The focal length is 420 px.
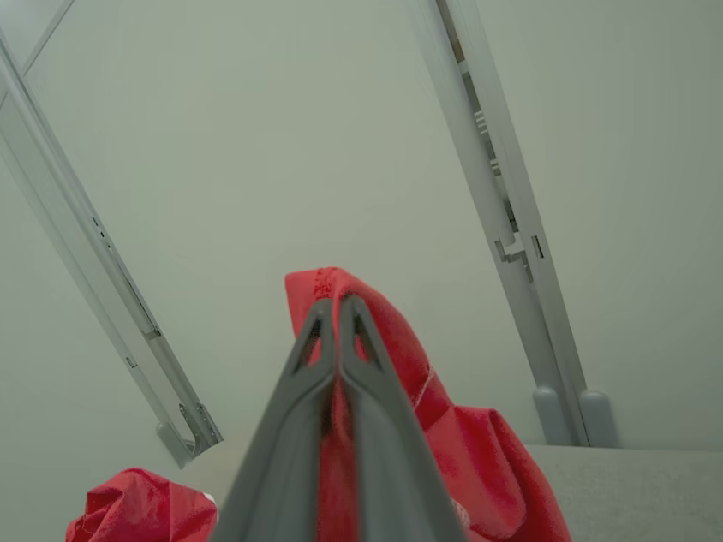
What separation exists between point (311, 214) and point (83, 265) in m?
0.781

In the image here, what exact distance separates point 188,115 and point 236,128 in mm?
127

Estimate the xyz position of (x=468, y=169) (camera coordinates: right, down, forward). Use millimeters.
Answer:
(156, -148, 639)

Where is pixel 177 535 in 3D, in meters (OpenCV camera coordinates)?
(-0.201, 0.292, 0.441)

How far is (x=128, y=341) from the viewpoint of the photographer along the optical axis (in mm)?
1200

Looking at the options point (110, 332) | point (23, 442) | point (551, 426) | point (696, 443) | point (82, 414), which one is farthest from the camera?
point (110, 332)

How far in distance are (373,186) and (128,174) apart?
662 mm

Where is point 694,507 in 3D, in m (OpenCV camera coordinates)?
(0.251, 0.179, 0.329)

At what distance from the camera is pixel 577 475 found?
398 mm

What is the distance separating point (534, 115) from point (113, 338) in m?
1.191

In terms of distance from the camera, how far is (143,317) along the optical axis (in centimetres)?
119.6

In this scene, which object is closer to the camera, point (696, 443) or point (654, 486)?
point (654, 486)

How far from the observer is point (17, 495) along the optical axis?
905 mm

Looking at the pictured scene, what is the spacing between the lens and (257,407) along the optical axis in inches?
43.43

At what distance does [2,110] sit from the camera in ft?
3.166

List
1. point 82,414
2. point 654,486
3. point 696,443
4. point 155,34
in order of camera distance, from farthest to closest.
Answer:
point 82,414, point 155,34, point 696,443, point 654,486

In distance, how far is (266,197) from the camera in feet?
2.707

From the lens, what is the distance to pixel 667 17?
477 mm

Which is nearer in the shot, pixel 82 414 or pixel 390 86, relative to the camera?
pixel 390 86

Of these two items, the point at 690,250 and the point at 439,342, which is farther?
the point at 439,342

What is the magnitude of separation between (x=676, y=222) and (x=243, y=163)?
0.690 metres

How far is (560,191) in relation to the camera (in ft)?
1.926

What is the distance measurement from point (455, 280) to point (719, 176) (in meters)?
0.349
